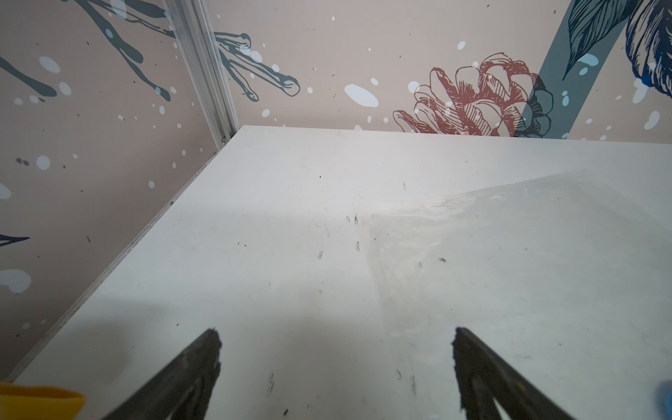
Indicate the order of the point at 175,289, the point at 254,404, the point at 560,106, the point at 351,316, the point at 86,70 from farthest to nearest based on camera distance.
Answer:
the point at 560,106
the point at 86,70
the point at 175,289
the point at 351,316
the point at 254,404

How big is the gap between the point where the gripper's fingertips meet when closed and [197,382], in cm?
5.0

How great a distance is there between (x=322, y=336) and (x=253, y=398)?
0.192 feet

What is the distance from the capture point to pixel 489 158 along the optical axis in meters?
0.359

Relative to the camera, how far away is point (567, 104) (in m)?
0.394

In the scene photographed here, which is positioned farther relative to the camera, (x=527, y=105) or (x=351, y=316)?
(x=527, y=105)

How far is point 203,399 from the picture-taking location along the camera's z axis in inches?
3.32

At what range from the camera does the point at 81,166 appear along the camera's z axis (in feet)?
0.856

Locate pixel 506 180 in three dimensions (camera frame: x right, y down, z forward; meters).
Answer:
(0.234, -0.032, 0.321)

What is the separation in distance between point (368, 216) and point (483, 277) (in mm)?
126

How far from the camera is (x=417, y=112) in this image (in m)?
0.434

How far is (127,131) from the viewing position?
0.308 meters

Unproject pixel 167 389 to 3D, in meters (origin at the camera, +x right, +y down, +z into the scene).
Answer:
(-0.047, 0.049, 0.067)

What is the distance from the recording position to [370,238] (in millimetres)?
256

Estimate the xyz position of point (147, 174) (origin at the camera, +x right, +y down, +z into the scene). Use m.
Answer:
(-0.270, -0.041, 0.339)

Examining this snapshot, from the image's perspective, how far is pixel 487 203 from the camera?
0.290 m

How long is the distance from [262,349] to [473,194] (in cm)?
28.8

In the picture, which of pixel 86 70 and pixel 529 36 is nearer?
pixel 86 70

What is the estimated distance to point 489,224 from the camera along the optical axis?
266 mm

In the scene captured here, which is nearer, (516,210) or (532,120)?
(516,210)

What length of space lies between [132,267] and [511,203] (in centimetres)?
42.8

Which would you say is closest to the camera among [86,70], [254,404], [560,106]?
[254,404]

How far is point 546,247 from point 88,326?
43.0 centimetres

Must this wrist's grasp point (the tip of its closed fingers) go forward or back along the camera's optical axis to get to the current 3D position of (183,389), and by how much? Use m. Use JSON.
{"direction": "back", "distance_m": 0.022}

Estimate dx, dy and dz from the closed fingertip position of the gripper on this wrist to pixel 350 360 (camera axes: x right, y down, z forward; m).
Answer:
(0.011, 0.057, 0.080)

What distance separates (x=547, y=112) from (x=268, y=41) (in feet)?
1.608

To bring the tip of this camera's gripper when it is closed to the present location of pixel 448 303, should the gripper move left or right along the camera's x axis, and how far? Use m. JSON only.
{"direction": "right", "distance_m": 0.098}
